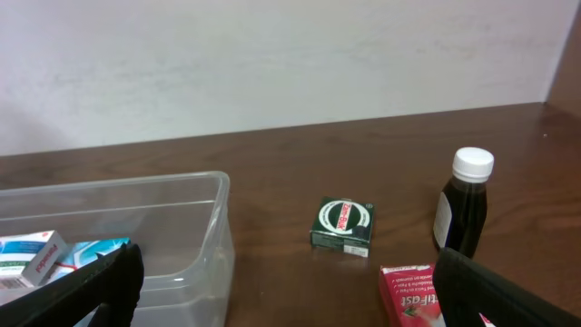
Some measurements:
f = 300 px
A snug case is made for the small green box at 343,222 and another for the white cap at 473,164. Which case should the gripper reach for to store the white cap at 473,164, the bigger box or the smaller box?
the smaller box

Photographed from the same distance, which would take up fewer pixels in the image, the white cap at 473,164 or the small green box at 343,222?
the white cap

